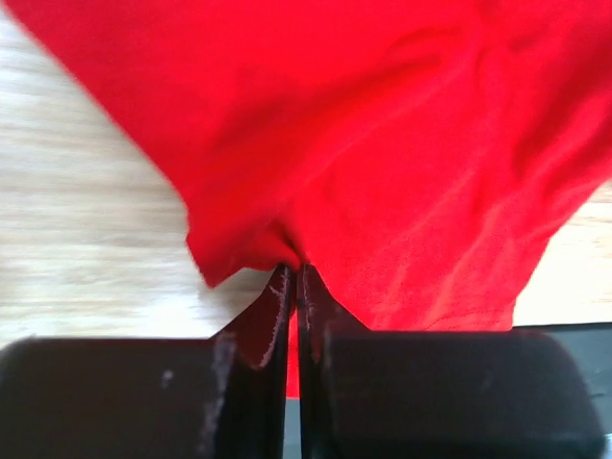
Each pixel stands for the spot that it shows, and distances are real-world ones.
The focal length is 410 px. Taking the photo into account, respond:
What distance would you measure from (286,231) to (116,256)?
0.06m

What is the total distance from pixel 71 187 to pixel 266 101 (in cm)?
6.1

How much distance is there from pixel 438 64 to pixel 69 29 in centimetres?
10.3

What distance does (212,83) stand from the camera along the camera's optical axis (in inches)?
4.41

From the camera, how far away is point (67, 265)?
125 mm

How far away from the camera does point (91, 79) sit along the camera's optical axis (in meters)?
0.10

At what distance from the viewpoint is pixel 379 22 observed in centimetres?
11.8

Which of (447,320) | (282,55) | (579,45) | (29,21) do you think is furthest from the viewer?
(447,320)

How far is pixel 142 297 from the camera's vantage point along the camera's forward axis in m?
0.14

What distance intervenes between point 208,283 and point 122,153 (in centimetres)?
5.2

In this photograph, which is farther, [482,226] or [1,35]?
[482,226]

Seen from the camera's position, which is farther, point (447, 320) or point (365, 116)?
point (447, 320)

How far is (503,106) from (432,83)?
0.114 ft

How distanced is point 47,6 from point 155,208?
0.06 metres

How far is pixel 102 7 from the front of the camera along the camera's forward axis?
0.10m

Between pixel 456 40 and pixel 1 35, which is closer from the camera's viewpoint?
pixel 1 35

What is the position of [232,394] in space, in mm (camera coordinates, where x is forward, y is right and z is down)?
(40, -7, 16)

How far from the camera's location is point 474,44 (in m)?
0.13

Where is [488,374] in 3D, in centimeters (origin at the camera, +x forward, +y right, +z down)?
(3.3, 1.5, 1.2)

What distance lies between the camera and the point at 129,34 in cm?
10.0

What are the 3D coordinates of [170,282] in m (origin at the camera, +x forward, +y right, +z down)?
(0.138, -0.046, 0.018)

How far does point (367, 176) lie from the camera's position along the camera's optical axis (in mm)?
142

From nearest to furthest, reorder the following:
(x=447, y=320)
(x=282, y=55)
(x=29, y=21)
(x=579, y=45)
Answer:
(x=29, y=21)
(x=282, y=55)
(x=579, y=45)
(x=447, y=320)
